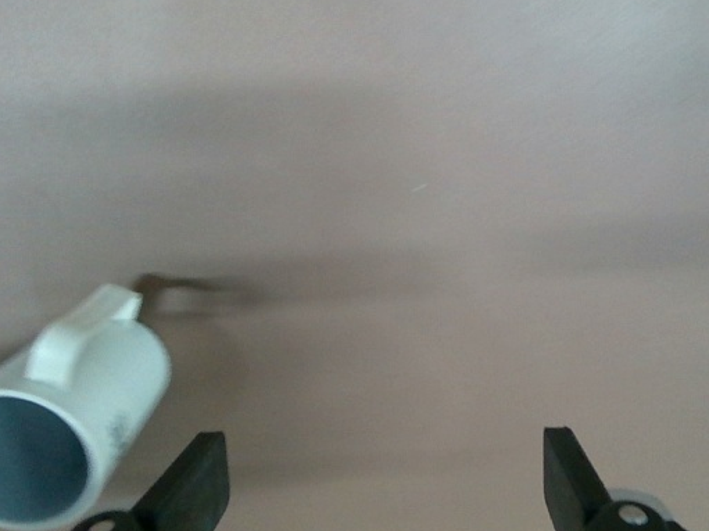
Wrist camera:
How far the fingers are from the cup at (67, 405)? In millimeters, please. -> Close to 178 millimeters.
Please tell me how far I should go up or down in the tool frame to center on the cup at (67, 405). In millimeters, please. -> The gripper should go 26 millimeters down.
